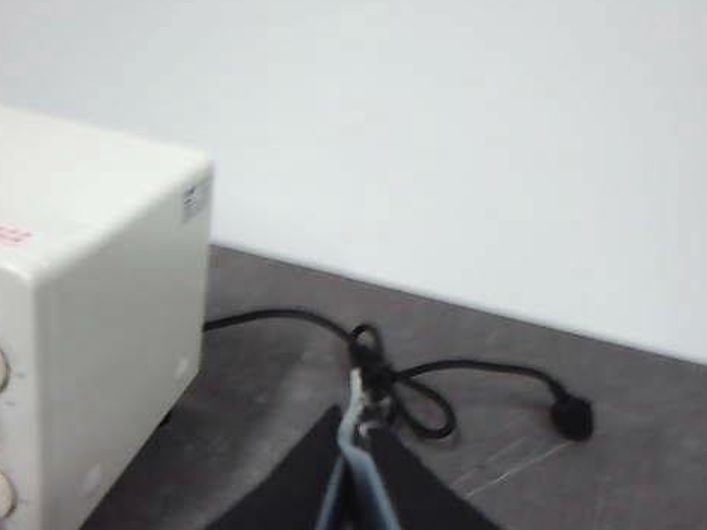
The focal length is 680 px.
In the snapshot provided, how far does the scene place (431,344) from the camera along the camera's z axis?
2.284 ft

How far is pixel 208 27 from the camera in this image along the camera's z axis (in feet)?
2.414

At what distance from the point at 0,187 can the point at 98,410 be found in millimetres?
125

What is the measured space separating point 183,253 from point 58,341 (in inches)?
5.17

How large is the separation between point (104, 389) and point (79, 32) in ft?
1.798

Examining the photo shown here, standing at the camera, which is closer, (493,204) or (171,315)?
(171,315)

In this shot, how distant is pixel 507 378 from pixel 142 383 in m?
0.372

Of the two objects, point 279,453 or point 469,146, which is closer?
point 279,453

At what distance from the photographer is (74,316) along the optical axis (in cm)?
31.4

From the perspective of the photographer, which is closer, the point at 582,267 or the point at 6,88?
the point at 582,267

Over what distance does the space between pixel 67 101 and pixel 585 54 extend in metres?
0.578

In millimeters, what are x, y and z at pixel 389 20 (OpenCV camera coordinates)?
(36, -246, 695)

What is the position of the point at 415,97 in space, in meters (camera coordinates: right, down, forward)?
(0.065, -0.176, 0.718)

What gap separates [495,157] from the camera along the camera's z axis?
72.4 cm

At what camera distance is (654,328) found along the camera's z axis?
75.6 centimetres

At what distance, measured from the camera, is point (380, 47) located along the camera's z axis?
0.707m

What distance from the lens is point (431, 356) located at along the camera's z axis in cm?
67.3

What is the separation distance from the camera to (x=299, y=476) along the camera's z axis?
9.6 cm

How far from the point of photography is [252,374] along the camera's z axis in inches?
23.14

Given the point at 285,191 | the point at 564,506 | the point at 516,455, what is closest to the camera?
the point at 564,506

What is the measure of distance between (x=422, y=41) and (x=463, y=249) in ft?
0.747

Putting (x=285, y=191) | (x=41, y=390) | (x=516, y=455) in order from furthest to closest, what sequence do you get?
1. (x=285, y=191)
2. (x=516, y=455)
3. (x=41, y=390)

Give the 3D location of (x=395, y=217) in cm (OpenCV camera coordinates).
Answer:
(4.8, -5.4, 77.5)
